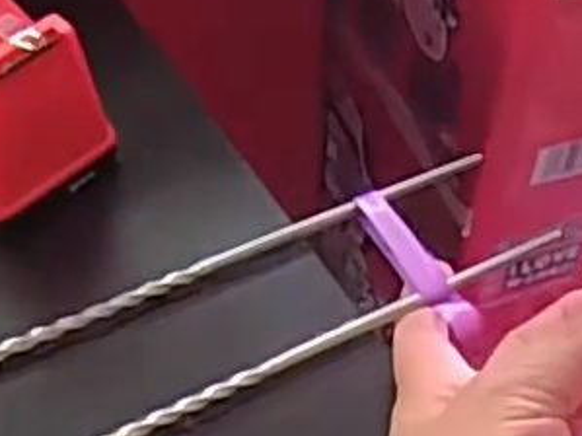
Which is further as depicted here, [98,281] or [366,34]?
[366,34]

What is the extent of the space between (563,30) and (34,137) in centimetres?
27.1

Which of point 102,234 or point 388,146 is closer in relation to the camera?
point 102,234

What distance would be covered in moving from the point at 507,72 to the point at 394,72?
0.152 m

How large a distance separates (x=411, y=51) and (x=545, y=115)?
100 mm

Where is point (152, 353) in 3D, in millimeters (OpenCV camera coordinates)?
(-53, 52, 432)

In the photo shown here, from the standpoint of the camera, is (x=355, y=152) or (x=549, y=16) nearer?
(x=549, y=16)

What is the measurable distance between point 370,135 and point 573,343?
0.477 meters

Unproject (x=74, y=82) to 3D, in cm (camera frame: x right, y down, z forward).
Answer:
(-7.9, -4.9, 40.7)

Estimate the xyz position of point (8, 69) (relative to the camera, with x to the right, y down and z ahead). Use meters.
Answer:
(-0.097, -0.051, 0.384)

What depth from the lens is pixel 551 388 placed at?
303 millimetres

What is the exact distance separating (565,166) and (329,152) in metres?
0.262

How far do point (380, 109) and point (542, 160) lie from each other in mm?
163

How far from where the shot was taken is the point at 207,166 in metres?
0.451

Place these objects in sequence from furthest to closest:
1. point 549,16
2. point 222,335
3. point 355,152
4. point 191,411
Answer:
1. point 355,152
2. point 549,16
3. point 222,335
4. point 191,411

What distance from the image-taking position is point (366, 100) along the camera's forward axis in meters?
0.777

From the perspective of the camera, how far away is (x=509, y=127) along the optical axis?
1.956 ft

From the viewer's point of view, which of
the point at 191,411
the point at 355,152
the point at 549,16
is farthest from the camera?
the point at 355,152

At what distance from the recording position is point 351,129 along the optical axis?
0.814m

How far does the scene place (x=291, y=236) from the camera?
16.30 inches

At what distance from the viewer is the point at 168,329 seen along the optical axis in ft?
1.421

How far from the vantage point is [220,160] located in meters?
0.450

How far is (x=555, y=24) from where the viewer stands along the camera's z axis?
0.543m
